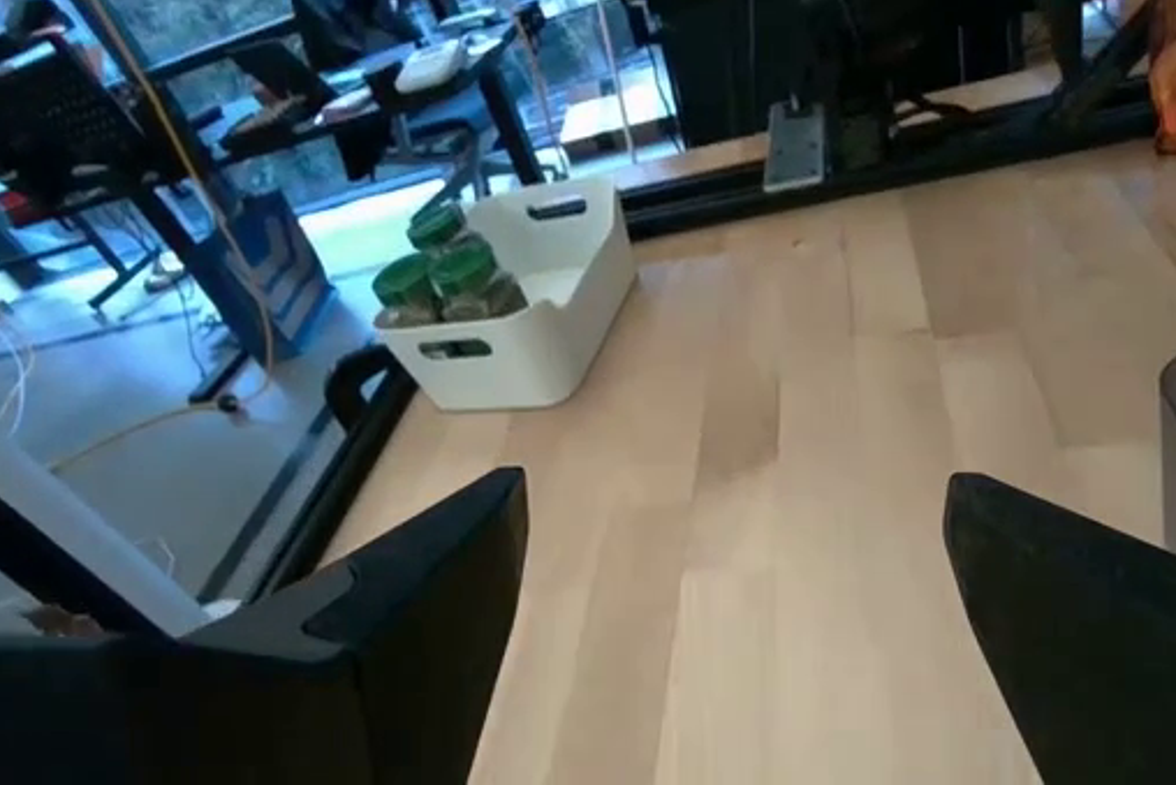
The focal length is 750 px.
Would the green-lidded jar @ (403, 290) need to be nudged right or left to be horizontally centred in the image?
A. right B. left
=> A.
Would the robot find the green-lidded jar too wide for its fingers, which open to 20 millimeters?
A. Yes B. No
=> A.
